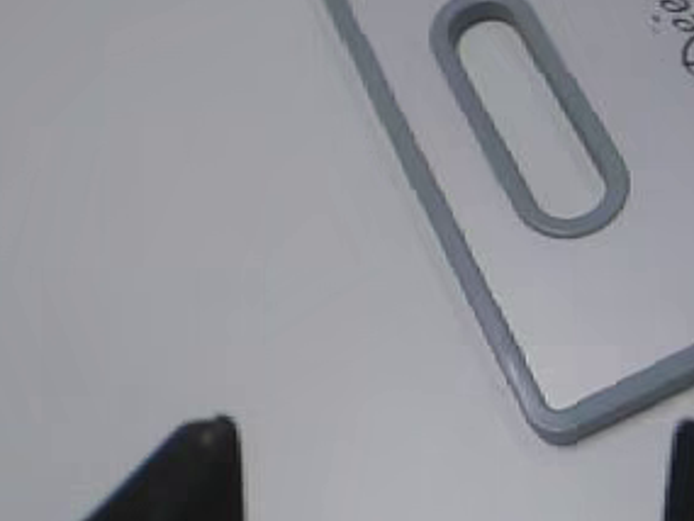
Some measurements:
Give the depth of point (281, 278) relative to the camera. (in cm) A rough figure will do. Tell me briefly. About 42 cm.
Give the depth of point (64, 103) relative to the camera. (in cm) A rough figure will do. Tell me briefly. About 48 cm.
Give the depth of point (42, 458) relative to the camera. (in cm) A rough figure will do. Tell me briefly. About 42 cm.
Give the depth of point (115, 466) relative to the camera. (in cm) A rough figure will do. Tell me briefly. About 41 cm.
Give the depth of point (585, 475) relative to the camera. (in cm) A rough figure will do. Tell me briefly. About 36 cm.
